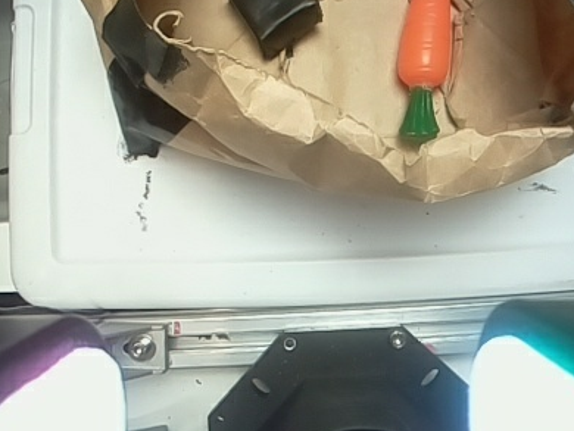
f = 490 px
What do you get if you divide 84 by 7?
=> Dividing 84 by 7 gives 12.
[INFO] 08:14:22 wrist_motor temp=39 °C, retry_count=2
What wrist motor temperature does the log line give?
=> 39 °C
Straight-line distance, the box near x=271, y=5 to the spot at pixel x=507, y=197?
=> 18.2 centimetres.
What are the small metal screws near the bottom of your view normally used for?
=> Fastening parts together
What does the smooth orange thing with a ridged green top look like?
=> A toy carrot
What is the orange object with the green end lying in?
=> A brown paper bag
